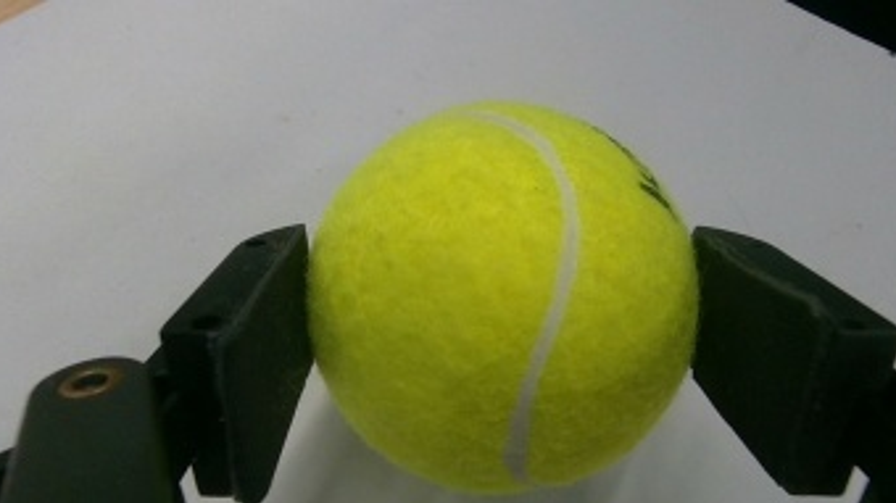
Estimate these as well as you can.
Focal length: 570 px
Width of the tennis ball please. Just about 56 millimetres.
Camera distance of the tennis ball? Around 66 millimetres.
